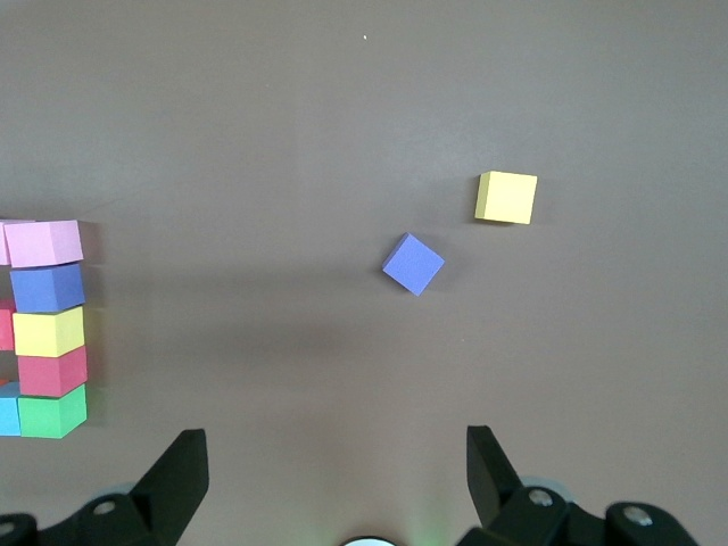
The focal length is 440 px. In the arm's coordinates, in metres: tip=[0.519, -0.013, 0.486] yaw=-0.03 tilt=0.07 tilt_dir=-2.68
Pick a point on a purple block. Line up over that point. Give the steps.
Purple block: pixel (413, 264)
Going straight down, the gripper lands at: (375, 266)
Offset right in the image ≈ 0.052 m
Offset up in the image ≈ 0.011 m
Image right, in the arm's axes = (cos(yaw), sin(yaw)) = (cos(-0.03), sin(-0.03)) = (1.000, -0.030)
Image up, in the arm's axes = (-sin(yaw), cos(yaw)) = (0.030, 1.000)
Move = offset right · image right + offset up · image up = 0.052 · (1.000, -0.030) + 0.011 · (0.030, 1.000) = (0.052, 0.009) m
Target = tip + move = (0.519, -0.013) + (0.052, 0.009) = (0.571, -0.004) m
Length of the move = √(0.052² + 0.009²) = 0.053 m
Lined up already (within 0.02 m)? 0.053 ≥ 0.02, so no
